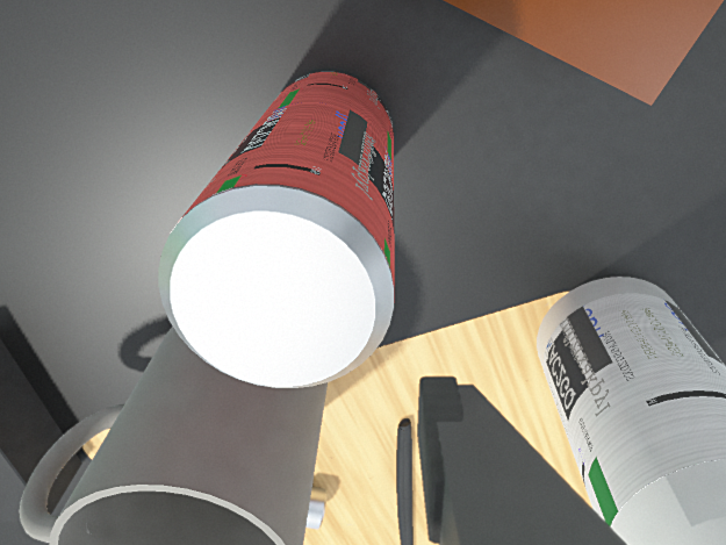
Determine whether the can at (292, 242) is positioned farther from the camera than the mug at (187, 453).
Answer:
no
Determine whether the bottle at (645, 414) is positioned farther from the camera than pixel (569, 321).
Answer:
no
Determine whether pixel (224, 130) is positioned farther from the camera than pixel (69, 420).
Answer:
no
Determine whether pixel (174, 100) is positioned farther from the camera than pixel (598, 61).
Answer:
yes
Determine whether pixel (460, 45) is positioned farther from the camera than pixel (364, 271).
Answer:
yes
